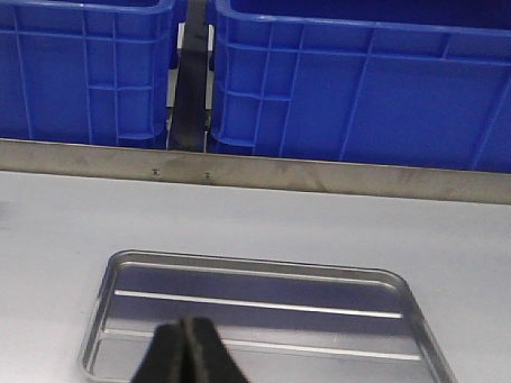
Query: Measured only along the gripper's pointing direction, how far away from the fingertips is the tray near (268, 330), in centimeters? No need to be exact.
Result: Approx. 23 centimeters
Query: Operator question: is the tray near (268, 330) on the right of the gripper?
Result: Yep
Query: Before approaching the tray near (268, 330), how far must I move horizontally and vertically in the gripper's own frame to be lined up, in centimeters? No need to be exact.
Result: 6 centimeters to the right; 14 centimeters down
